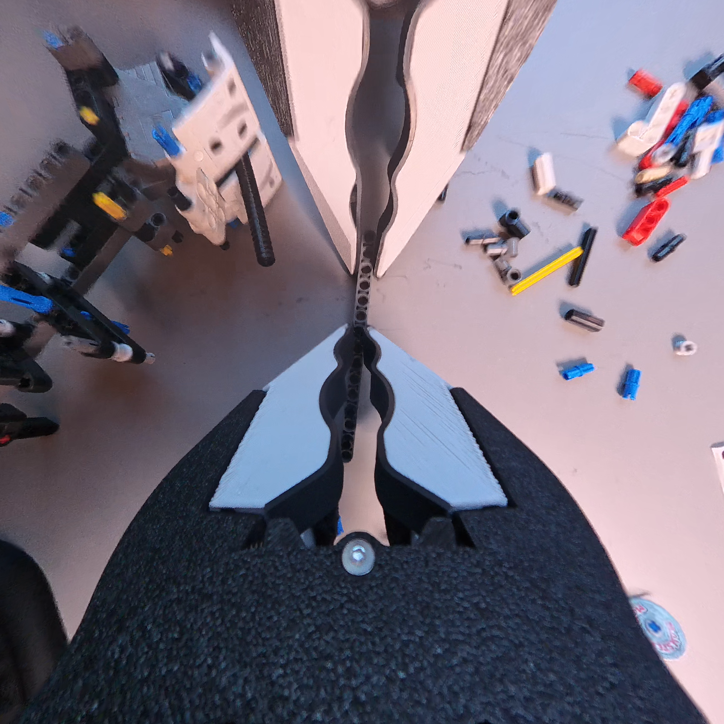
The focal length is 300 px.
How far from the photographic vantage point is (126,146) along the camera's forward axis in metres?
0.12

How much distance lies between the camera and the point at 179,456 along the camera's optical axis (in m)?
0.17

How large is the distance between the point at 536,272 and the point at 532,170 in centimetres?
5.4

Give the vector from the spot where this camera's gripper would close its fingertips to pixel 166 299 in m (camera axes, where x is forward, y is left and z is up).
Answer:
(0.012, 0.106, 0.020)

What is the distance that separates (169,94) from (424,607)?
18.6cm

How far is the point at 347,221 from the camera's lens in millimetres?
130

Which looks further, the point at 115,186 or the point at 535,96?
the point at 535,96

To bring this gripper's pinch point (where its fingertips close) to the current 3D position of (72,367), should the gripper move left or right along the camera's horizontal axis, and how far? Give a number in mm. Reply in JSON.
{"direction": "left", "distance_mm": 158}

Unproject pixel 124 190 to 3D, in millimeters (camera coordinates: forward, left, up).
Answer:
(113, 89, 64)

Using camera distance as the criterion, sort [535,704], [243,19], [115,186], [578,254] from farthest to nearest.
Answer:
[578,254], [115,186], [243,19], [535,704]

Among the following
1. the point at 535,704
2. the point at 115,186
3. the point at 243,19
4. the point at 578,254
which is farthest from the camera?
the point at 578,254

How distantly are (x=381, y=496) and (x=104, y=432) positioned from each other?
17.2cm

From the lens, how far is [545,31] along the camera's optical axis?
0.16 m

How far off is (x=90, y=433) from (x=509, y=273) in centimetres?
24.0

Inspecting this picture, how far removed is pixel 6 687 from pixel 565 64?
0.42m

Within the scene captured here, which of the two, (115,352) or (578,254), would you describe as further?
(578,254)

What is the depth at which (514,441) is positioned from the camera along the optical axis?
79mm

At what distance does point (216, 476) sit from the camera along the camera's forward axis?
0.07 m

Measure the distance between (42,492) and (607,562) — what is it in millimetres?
251

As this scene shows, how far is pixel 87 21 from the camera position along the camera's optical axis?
0.16 metres

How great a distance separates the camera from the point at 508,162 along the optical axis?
6.24 inches

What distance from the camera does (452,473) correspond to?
0.231 feet

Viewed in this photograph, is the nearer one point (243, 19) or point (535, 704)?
point (535, 704)

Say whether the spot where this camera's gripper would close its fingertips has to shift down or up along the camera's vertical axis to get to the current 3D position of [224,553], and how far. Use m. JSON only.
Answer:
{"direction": "down", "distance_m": 0.049}

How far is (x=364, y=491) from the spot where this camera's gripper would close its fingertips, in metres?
0.09

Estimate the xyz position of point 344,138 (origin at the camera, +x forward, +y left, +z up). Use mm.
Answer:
(106, 6, 78)

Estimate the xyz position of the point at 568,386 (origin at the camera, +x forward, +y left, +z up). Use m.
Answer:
(0.161, -0.109, -0.013)
